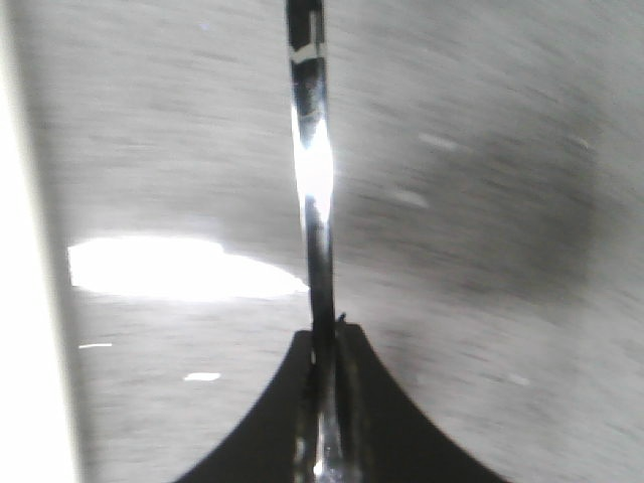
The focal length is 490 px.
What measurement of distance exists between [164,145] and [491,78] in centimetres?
11.7

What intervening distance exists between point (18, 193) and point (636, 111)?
8.66 inches

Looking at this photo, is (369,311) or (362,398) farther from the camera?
(369,311)

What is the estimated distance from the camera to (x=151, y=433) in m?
0.200

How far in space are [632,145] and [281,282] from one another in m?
0.133

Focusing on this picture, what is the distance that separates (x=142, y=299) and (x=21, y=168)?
2.43 inches

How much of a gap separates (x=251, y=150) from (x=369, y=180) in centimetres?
4.4

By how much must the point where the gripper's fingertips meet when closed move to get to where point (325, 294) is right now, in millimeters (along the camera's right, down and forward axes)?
(-2, -18, -10)

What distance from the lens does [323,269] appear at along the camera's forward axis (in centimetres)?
10.5

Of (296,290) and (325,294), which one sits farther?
(296,290)

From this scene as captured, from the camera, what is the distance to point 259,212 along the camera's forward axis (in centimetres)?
18.2

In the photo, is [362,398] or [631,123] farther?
[631,123]

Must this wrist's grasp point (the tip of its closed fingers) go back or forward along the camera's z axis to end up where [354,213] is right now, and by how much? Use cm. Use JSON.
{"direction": "forward", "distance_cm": 6.4}

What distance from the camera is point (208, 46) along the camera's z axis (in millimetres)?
172

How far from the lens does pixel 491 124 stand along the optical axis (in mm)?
173

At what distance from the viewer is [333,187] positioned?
179 mm

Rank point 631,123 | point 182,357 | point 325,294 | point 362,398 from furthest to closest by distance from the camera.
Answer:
point 182,357
point 631,123
point 325,294
point 362,398

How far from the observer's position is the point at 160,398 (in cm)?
19.7

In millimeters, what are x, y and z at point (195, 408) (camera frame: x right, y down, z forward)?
(-49, 70, 197)

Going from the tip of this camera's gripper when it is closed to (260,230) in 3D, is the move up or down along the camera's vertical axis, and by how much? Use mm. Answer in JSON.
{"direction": "up", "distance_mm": 32}

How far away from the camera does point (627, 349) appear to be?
18.5 cm

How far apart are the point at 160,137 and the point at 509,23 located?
126 millimetres

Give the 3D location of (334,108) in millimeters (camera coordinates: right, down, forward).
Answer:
(6, -43, 174)

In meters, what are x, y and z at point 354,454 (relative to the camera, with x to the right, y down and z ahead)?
(0.005, 0.033, 0.074)

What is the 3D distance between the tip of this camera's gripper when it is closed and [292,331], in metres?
0.075

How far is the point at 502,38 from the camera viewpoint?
16.8 centimetres

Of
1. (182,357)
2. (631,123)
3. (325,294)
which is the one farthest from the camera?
(182,357)
